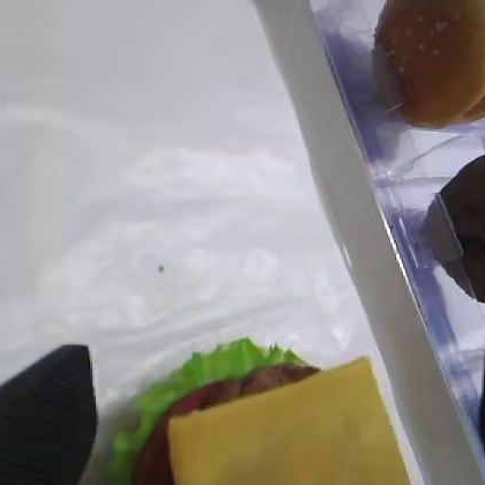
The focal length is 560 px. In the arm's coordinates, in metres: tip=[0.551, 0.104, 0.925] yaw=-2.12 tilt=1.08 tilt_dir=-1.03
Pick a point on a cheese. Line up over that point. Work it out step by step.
Cheese: at (296, 474)
Going straight down, the gripper lands at: (170, 423)
Offset right in the image ≈ 0.044 m
Offset up in the image ≈ -0.009 m
Image right, in the arm's axes = (cos(yaw), sin(yaw)) = (cos(-2.12), sin(-2.12)) = (-0.522, -0.853)
Image up, in the arm's axes = (-sin(yaw), cos(yaw)) = (0.853, -0.522)
Move = offset right * image right + offset up * image up = 0.044 * (-0.522, -0.853) + (-0.009) * (0.853, -0.522) = (-0.031, -0.033) m
Goal = tip + move = (0.551, 0.104) + (-0.031, -0.033) = (0.520, 0.071) m
Distance to move = sqrt((-0.031)^2 + (-0.033)^2) = 0.045 m
Lined up to begin with (within 0.02 m)? 0.045 >= 0.02, so no
